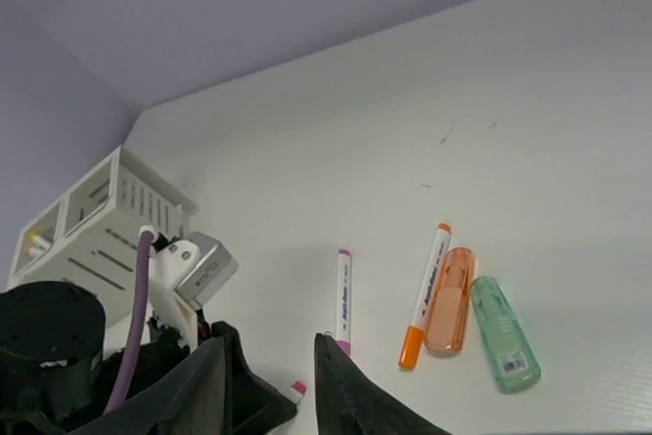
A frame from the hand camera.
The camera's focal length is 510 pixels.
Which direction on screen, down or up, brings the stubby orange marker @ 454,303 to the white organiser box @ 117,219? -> Up.
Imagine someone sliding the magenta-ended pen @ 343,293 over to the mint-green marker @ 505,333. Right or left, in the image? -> Right.
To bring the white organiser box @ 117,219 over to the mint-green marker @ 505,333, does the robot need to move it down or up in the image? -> Down.
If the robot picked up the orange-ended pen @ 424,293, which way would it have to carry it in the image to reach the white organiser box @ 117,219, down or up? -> Up.
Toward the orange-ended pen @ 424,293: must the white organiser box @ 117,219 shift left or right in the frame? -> Right.
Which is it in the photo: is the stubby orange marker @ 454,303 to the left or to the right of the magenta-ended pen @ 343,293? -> Right.
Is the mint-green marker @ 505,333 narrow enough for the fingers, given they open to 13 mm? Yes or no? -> No.
